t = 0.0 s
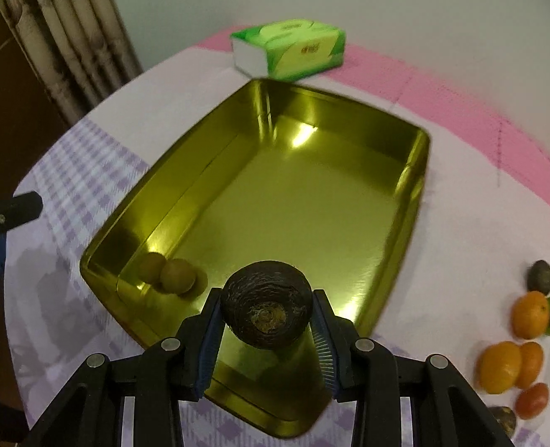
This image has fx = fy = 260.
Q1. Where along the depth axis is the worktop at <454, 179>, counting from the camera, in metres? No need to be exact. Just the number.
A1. 0.21

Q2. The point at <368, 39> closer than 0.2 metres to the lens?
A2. No

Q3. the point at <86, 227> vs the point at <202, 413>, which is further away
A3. point at <86, 227>

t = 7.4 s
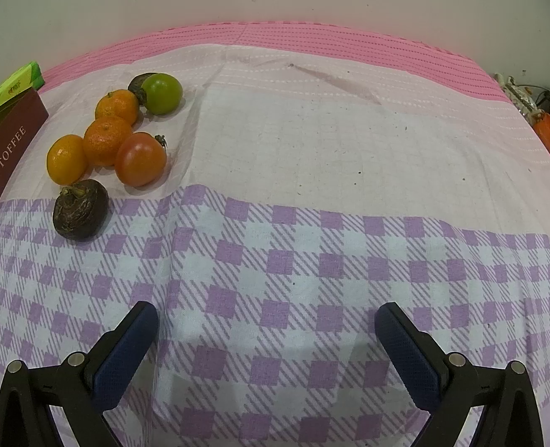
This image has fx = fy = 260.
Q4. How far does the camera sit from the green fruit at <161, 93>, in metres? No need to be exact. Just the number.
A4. 0.17

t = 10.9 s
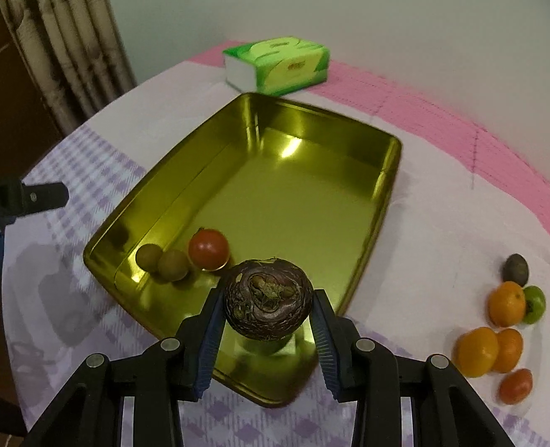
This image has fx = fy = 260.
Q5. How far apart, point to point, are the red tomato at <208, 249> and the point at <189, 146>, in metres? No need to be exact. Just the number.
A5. 0.10

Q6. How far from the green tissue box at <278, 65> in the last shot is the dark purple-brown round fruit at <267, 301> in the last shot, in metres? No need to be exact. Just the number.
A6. 0.31

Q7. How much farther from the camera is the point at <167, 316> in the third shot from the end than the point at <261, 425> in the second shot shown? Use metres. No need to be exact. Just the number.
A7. 0.08

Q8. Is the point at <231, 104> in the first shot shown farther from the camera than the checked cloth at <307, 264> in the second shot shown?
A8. Yes

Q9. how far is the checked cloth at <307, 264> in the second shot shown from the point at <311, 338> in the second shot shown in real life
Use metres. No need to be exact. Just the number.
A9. 0.04

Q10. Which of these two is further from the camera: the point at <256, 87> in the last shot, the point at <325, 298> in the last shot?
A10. point at <256, 87> in the last shot

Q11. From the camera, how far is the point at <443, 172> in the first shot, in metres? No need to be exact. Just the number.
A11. 0.21

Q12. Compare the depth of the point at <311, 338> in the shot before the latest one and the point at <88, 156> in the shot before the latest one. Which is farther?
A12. point at <88, 156> in the shot before the latest one

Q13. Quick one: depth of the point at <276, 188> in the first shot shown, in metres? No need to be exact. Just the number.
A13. 0.21

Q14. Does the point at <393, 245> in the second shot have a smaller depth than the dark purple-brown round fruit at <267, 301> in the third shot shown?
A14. No

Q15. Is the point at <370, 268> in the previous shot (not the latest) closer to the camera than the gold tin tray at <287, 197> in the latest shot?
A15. Yes

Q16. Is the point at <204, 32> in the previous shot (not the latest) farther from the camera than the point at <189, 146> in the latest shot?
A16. Yes

